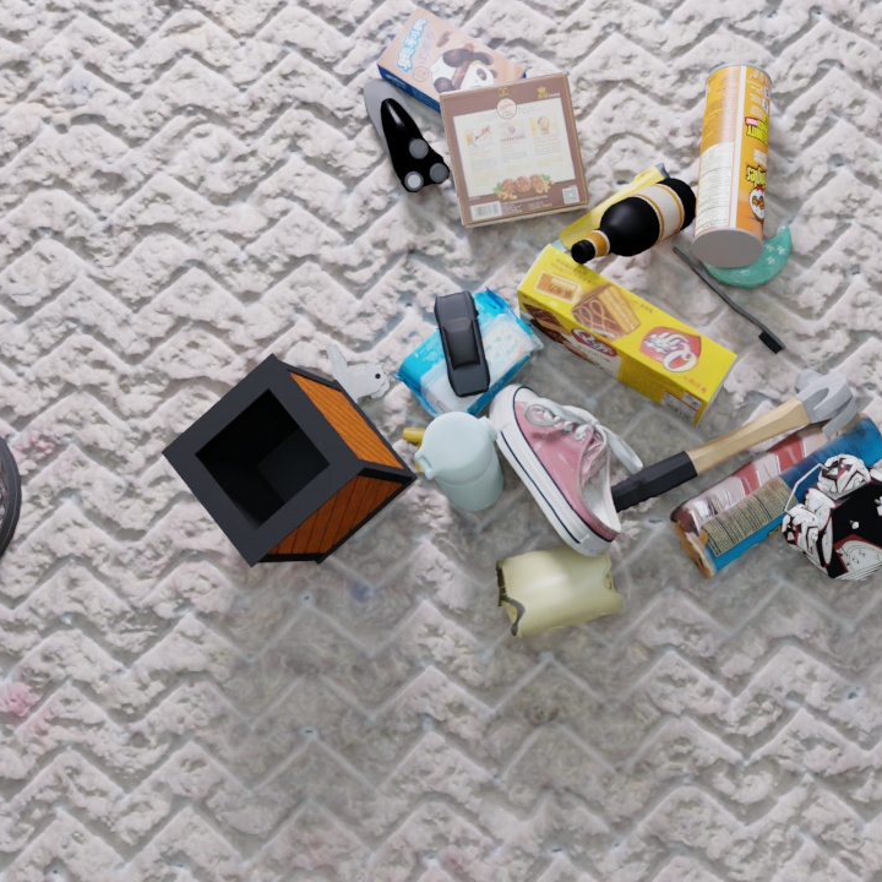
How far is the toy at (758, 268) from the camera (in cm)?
124.2
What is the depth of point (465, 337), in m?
1.135
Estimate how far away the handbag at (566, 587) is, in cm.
112.5
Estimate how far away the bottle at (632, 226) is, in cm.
118.4
